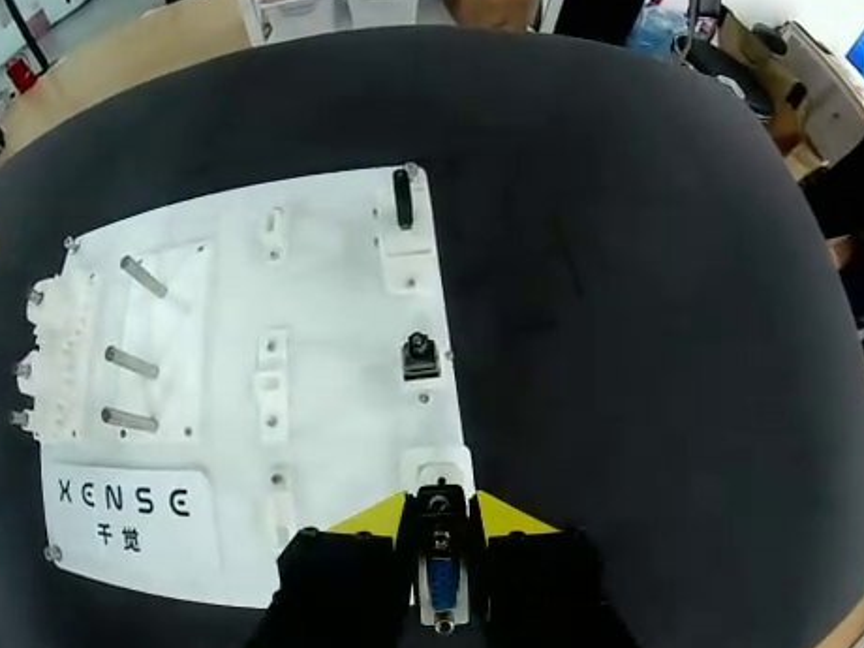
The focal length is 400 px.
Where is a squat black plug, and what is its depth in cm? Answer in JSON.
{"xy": [421, 355], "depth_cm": 18.2}
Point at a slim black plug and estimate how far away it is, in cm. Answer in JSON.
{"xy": [406, 200], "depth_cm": 18.2}
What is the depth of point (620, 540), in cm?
18.8
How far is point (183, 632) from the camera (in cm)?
14.4
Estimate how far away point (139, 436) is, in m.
0.17
